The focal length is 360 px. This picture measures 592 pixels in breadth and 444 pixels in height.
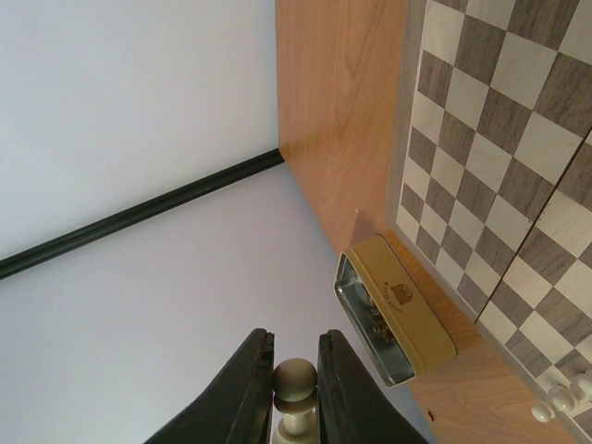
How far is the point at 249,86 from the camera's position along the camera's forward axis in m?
0.658

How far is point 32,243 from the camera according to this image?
2.478 feet

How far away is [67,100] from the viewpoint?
517mm

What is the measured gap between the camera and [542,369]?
258mm

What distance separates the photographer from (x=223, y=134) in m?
0.739

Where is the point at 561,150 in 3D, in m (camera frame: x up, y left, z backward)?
(0.035, -0.133, -0.179)

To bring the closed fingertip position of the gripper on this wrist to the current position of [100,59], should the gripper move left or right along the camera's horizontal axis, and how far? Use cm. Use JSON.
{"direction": "left", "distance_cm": 26.8}

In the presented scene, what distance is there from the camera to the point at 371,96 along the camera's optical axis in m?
0.371

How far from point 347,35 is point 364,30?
0.120 ft

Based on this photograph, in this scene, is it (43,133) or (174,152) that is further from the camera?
(174,152)

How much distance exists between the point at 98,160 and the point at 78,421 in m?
0.488

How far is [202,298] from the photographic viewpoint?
771 millimetres

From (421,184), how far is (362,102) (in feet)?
0.440

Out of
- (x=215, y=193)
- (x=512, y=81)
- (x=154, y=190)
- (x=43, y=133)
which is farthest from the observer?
(x=215, y=193)

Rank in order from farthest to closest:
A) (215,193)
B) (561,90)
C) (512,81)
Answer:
(215,193)
(512,81)
(561,90)

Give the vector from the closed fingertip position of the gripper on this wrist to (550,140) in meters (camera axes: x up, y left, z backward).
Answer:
(0.073, -0.128, -0.086)

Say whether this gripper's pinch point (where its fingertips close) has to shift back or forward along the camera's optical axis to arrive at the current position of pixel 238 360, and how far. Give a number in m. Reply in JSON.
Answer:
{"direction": "back", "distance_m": 0.023}

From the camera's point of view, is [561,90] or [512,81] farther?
[512,81]

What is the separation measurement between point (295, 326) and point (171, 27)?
1.883ft

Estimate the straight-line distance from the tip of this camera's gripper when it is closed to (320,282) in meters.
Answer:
0.698

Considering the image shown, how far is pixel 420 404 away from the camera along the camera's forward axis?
62.9 centimetres

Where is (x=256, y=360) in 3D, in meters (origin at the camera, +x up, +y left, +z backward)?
(-0.028, 0.008, -0.072)

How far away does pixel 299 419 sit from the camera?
9.3cm

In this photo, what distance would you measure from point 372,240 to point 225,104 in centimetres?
38.2

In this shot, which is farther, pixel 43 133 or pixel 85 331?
pixel 85 331

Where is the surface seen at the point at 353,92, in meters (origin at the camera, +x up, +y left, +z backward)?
(0.143, -0.065, -0.402)

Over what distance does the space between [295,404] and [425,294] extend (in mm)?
384
